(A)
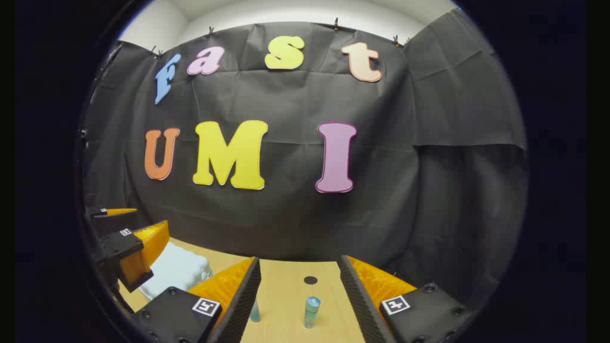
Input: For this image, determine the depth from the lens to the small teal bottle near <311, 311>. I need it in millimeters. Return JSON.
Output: {"value_mm": 371}
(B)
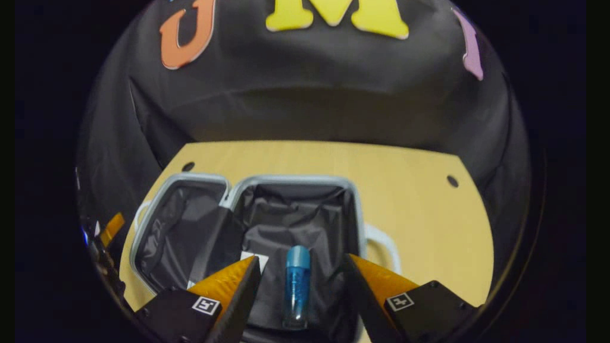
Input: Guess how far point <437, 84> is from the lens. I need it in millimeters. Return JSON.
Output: {"value_mm": 448}
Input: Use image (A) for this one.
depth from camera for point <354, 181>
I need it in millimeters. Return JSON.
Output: {"value_mm": 822}
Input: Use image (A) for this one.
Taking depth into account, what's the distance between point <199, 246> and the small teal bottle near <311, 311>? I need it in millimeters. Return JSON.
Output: {"value_mm": 717}
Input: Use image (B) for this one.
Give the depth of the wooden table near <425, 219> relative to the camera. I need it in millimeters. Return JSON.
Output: {"value_mm": 357}
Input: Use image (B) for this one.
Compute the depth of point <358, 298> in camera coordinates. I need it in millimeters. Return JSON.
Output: {"value_mm": 97}
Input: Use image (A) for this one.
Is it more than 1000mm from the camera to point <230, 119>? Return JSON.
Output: {"value": false}
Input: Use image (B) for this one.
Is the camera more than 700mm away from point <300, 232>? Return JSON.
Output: {"value": false}
